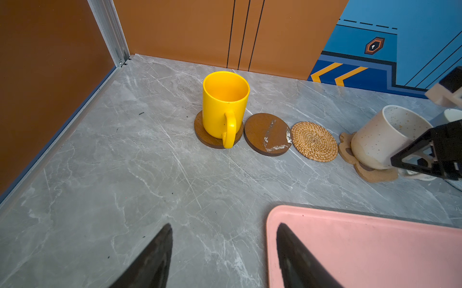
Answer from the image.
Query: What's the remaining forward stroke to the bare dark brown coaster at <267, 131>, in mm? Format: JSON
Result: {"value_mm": 270}
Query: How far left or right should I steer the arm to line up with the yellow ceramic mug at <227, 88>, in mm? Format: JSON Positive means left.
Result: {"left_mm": -8}
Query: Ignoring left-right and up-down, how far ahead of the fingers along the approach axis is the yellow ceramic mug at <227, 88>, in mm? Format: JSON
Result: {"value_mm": 264}
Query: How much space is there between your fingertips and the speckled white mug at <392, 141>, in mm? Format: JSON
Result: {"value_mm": 348}
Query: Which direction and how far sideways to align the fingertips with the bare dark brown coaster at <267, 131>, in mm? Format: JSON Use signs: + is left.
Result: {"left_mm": -98}
